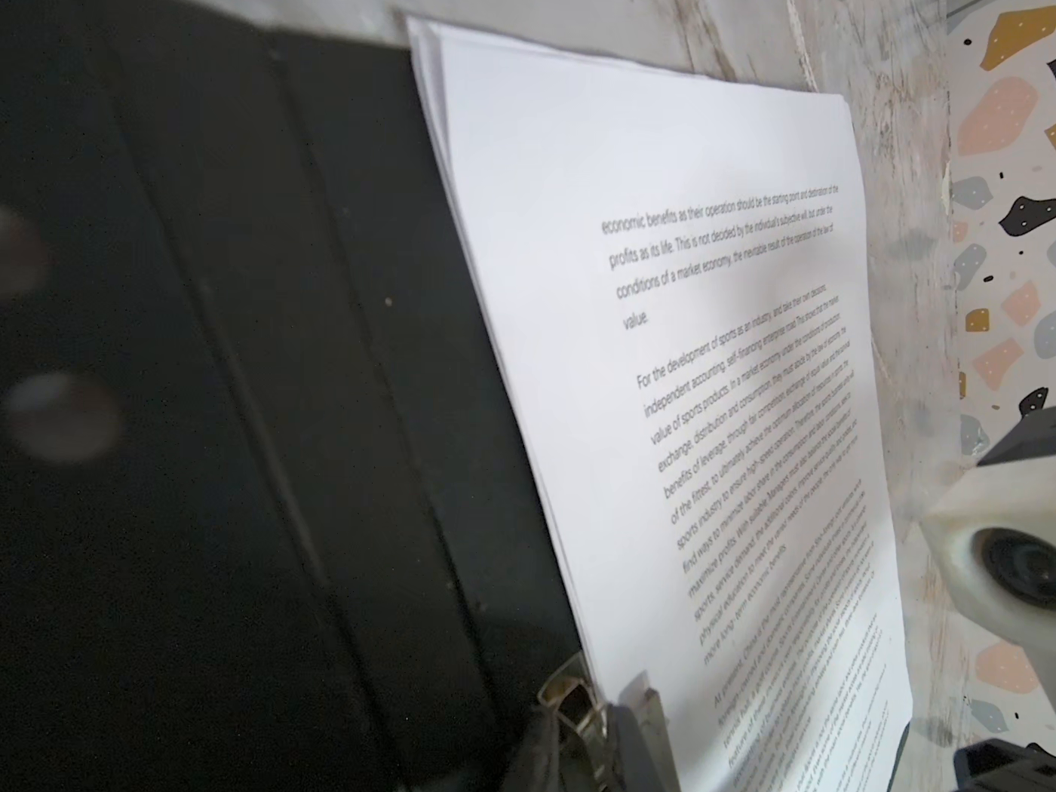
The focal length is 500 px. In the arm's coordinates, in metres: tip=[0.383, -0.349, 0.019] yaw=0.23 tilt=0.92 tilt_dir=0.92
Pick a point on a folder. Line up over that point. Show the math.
Folder: at (179, 446)
Where the gripper would land: (576, 745)
Gap right in the picture ~ -0.059 m
Gap up in the picture ~ 0.049 m
Picture right, in the arm's axes = (cos(yaw), sin(yaw)) = (cos(0.23), sin(0.23)) = (0.974, 0.228)
Picture up, in the arm's axes = (-sin(yaw), cos(yaw)) = (-0.228, 0.974)
Move = gap right * picture right + gap up * picture up = -0.059 * (0.974, 0.228) + 0.049 * (-0.228, 0.974) = (-0.069, 0.034) m
Goal = tip + move = (0.383, -0.349) + (-0.069, 0.034) = (0.314, -0.315) m
Distance to move = sqrt((-0.069)**2 + 0.034**2) = 0.077 m
Lined up before the move (within 0.02 m)? 0.077 >= 0.02, so no
